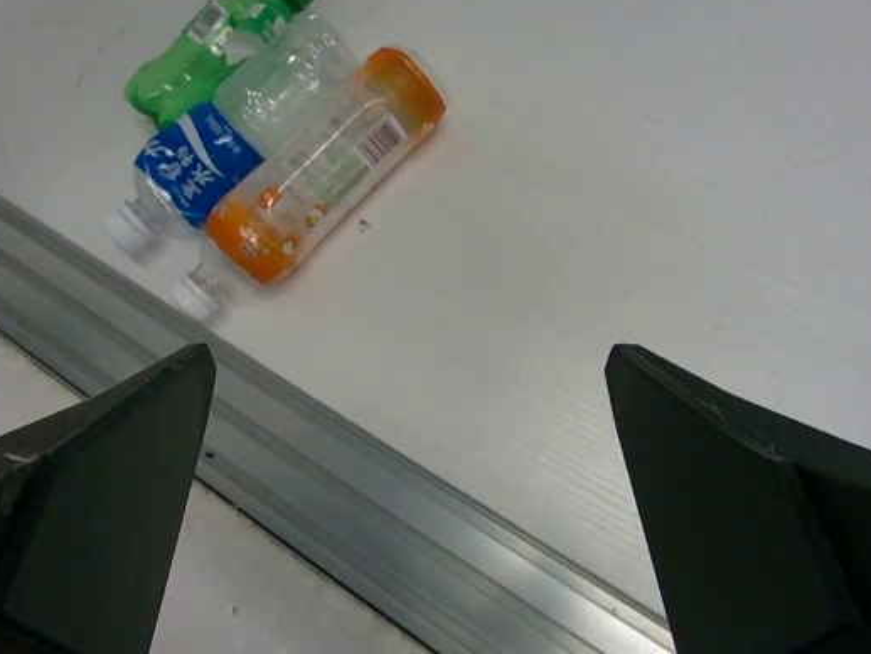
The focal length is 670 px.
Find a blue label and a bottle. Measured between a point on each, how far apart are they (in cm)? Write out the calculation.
Blue label: pixel (199, 157), depth: about 43.4 cm
Bottle: pixel (233, 26), depth: about 46.7 cm
Offset across the image: about 9.9 cm
Depth offset = 46.7 - 43.4 = 3.3 cm
Total distance = sqrt(offset across the image^2 + depth offset^2) = sqrt(9.9^2 + 3.3^2) = 10.4 cm
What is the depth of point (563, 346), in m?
0.401
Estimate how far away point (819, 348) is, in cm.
37.4
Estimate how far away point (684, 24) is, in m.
0.468
